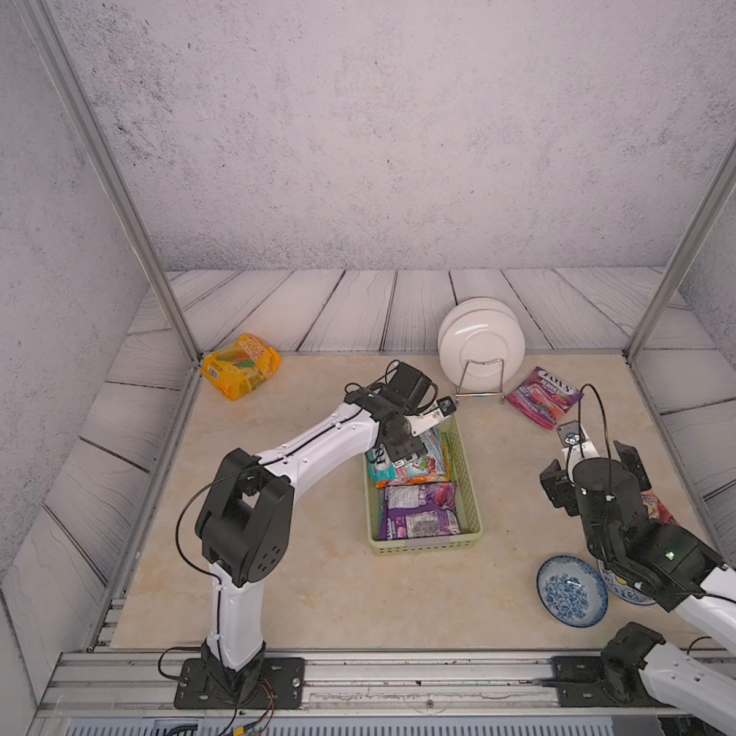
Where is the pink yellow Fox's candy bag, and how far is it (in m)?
(446, 478), 0.947 m
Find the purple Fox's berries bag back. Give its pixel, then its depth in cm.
(410, 510), 88.6 cm
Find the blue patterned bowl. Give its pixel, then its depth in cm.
(570, 590), 83.3 cm
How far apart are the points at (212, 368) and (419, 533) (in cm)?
64.0
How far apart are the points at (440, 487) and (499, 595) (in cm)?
21.8
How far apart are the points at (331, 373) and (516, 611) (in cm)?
69.2
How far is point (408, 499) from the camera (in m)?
0.90
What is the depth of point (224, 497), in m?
0.51
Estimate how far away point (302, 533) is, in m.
0.92
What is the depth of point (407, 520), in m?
0.87
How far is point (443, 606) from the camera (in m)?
0.83
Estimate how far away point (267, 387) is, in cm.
116.3
